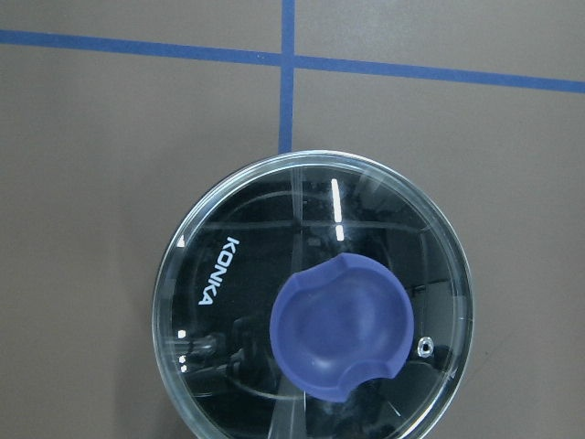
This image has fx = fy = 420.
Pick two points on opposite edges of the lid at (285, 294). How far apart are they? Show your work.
True size ≈ 17.4 cm
Opposite edges: (154, 294), (471, 294)
Size in the image = 471 - 154 = 317 px
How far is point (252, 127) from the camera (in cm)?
31.9
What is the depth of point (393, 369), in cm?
18.2
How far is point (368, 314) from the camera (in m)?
0.188
